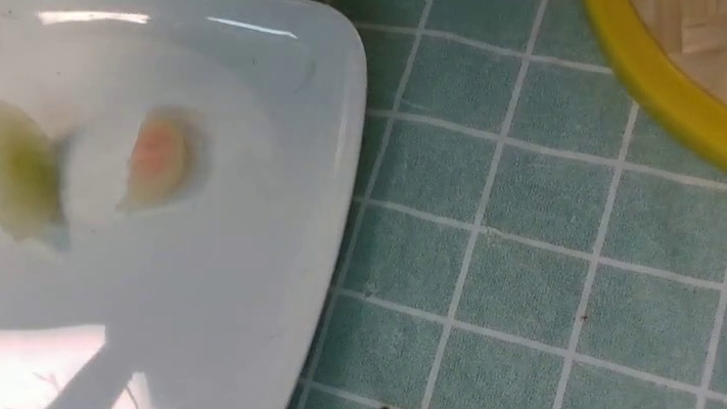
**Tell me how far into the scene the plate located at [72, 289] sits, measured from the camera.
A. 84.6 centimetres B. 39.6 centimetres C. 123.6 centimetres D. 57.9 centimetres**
B.

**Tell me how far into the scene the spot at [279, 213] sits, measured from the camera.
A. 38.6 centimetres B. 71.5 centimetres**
A.

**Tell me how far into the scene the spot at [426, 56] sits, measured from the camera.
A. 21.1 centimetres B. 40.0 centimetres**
B.

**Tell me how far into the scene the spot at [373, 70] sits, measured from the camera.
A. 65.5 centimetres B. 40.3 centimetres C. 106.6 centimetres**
B.

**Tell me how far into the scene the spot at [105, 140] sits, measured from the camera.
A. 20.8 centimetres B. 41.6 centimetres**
B.

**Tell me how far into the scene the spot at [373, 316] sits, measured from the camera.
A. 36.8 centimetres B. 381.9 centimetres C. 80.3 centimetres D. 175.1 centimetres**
A.

